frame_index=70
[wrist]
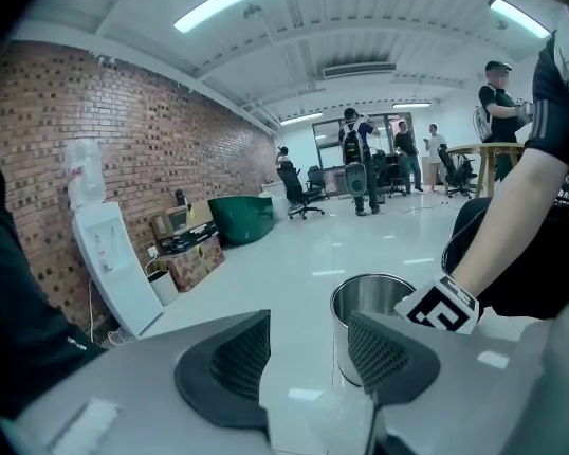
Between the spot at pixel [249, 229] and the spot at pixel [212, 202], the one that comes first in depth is the spot at pixel [212, 202].
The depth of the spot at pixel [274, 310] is 0.83m.
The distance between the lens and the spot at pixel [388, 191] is 3.42m.
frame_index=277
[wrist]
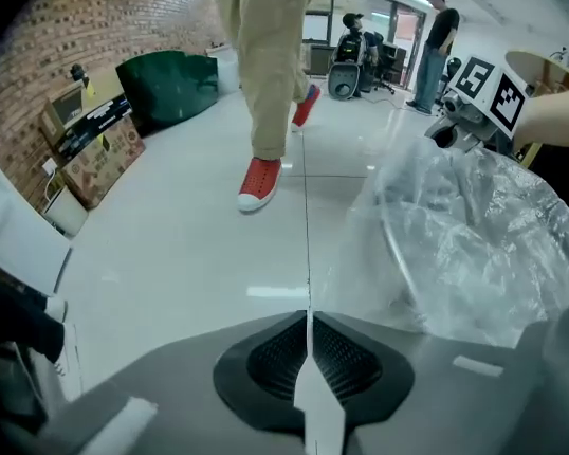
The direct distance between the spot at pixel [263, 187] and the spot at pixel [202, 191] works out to 0.27m.
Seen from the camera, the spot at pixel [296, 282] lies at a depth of 0.36m.
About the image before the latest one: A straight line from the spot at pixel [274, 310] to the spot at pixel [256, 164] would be 3.61m long.
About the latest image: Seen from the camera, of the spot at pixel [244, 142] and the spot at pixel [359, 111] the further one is the spot at pixel [359, 111].
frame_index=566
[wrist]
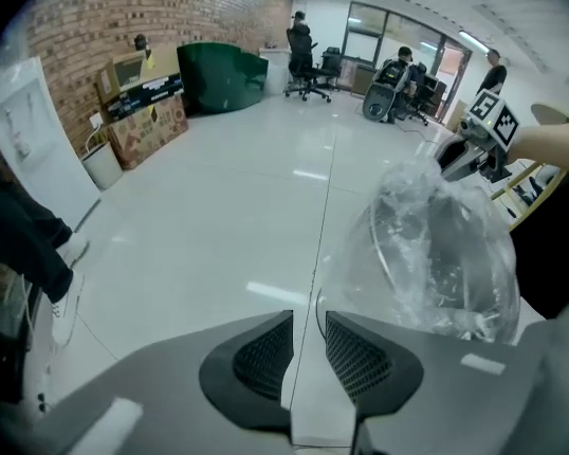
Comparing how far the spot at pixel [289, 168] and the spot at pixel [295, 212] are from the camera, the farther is the spot at pixel [289, 168].
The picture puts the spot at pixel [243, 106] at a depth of 1.52m.
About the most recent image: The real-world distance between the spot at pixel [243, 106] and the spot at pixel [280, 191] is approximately 1.53m.
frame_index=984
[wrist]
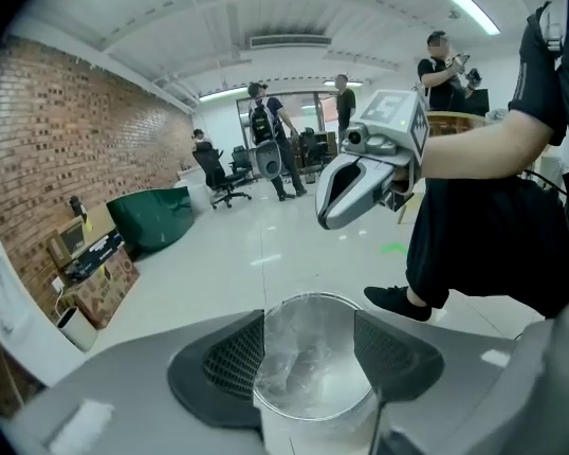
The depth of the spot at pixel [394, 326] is 0.05m.
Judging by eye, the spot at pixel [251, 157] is 4.66m from the camera.
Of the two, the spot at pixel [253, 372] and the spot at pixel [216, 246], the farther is the spot at pixel [216, 246].
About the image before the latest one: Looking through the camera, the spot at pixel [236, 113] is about 1.40m away.
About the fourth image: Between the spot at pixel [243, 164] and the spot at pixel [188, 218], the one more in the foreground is the spot at pixel [188, 218].
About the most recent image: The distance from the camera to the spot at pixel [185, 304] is 0.79m.
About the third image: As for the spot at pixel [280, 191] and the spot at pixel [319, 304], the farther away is the spot at pixel [280, 191].
